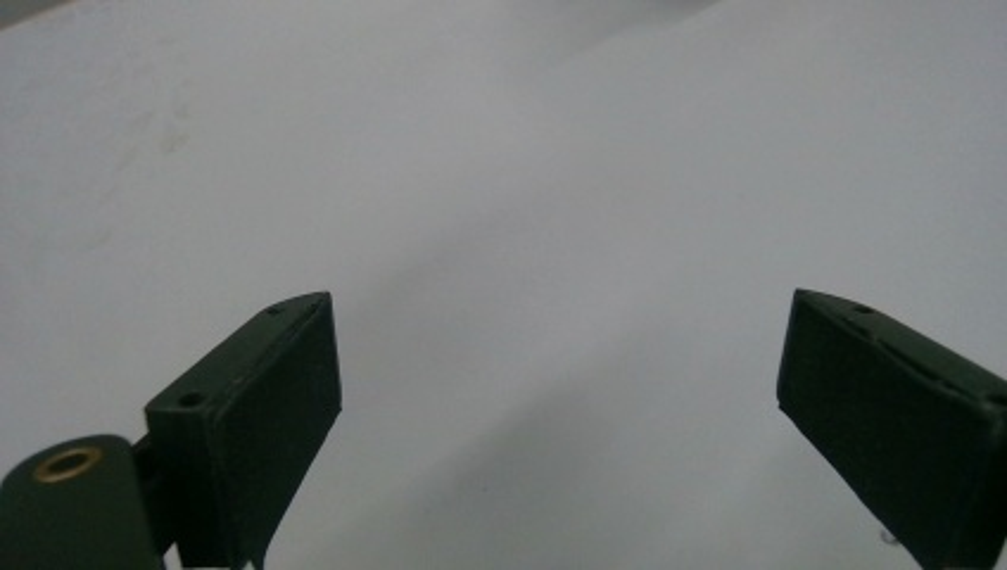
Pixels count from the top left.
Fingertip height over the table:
4.5 centimetres
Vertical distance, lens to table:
14.5 centimetres
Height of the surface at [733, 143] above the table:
0.0 centimetres
